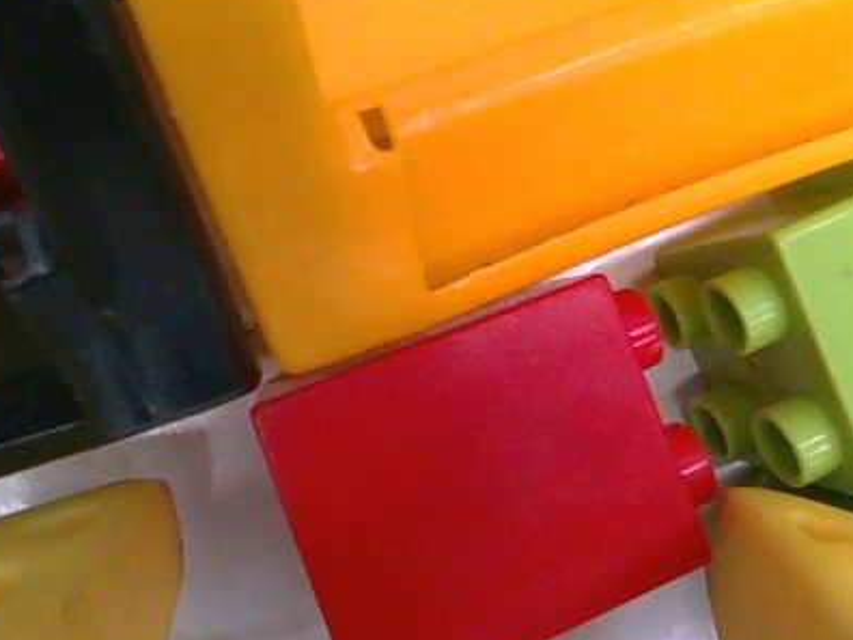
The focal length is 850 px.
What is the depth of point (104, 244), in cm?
6.3
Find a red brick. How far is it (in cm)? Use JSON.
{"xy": [485, 481], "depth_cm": 8.3}
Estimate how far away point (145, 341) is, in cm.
7.1
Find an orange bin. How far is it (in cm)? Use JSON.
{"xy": [582, 147], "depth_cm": 7.7}
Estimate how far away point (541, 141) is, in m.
0.075
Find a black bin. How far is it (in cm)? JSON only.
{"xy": [130, 190], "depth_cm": 6.1}
